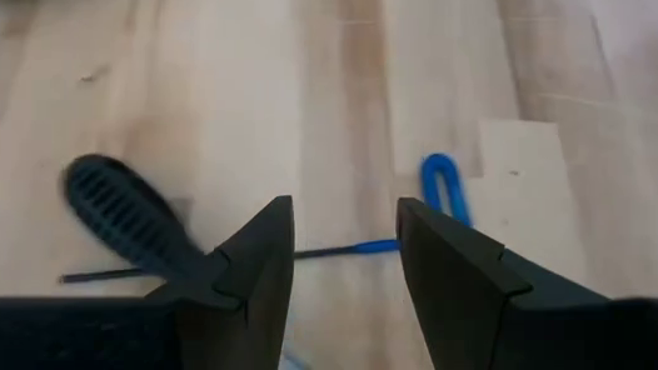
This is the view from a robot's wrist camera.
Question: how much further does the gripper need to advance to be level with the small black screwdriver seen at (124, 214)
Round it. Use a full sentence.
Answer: The forward offset of the small black screwdriver seen at (124, 214) from the gripper's fingertips along the gripper's pointing direction is 3 cm.

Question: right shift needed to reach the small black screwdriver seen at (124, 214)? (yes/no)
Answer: no

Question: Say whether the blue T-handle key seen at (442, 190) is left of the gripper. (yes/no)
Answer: no

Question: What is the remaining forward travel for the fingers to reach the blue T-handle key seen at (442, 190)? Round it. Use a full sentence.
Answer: The axial distance from the jaws to the blue T-handle key seen at (442, 190) is 7 cm.

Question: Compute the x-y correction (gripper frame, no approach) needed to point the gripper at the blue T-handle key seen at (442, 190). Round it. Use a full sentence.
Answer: The alignment correction needed for the blue T-handle key seen at (442, 190) in gripper coordinates is 5 cm right and 3 cm down.

